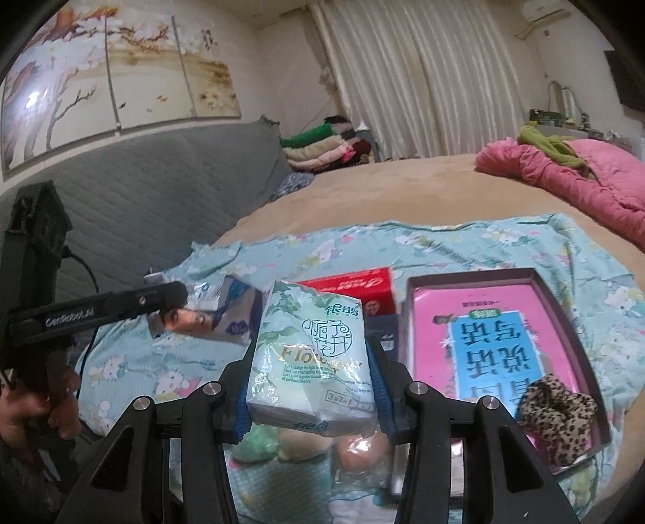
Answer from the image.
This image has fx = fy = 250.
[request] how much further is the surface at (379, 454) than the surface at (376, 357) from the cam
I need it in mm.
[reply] 69
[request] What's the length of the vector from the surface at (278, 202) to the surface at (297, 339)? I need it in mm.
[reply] 1193
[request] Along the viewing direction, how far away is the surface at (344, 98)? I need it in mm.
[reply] 2174
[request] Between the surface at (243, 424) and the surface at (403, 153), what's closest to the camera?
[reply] surface at (243, 424)
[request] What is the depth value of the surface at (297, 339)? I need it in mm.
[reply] 101
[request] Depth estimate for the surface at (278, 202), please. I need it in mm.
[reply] 1211
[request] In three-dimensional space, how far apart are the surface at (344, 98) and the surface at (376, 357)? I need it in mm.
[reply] 2860
